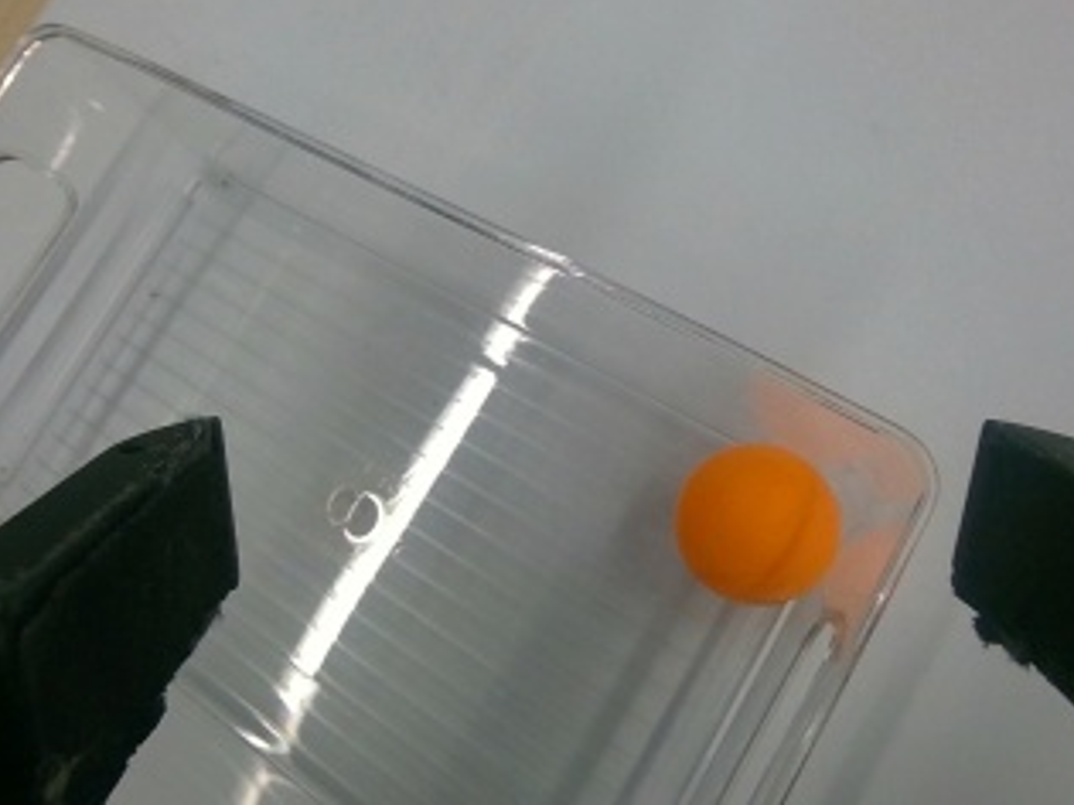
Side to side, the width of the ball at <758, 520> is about 4 cm.
